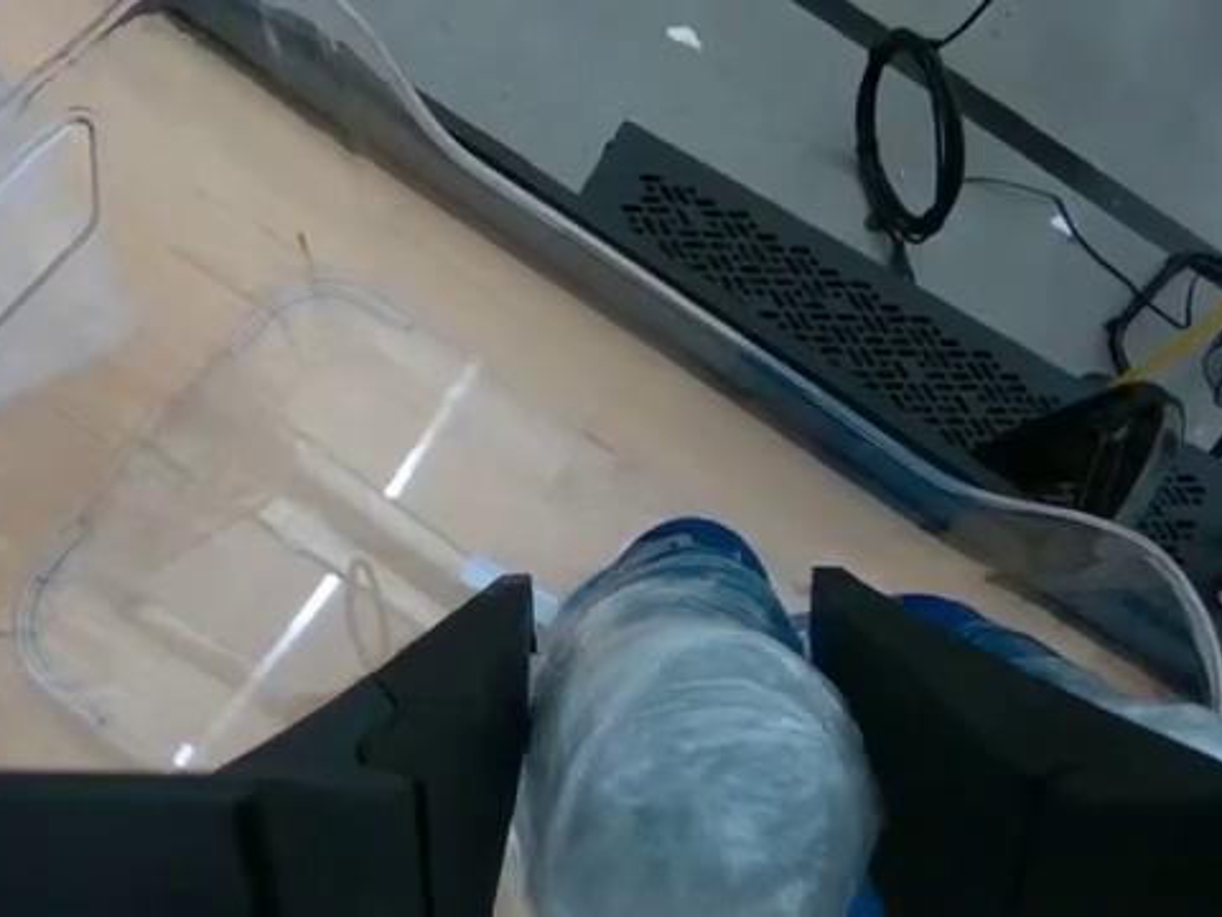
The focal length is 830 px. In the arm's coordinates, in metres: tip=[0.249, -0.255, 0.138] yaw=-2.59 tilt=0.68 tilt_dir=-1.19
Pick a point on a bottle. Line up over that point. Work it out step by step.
Bottle: at (703, 739)
Where the gripper would land: (662, 603)
Offset right in the image ≈ -0.005 m (as if seen from straight overhead; perspective puts the point's pixel right of the landing spot)
Offset up in the image ≈ -0.017 m
Image right, in the arm's axes = (cos(yaw), sin(yaw)) = (cos(-2.59), sin(-2.59)) = (-0.852, -0.524)
Image up, in the arm's axes = (-sin(yaw), cos(yaw)) = (0.524, -0.852)
Move = offset right × image right + offset up × image up = -0.005 × (-0.852, -0.524) + (-0.017) × (0.524, -0.852) = (-0.005, 0.017) m
New position = tip + move = (0.249, -0.255) + (-0.005, 0.017) = (0.244, -0.238) m
Distance to move = √((-0.005)² + 0.017²) = 0.018 m
Already lined up (within 0.02 m)? 0.018 < 0.02, so yes
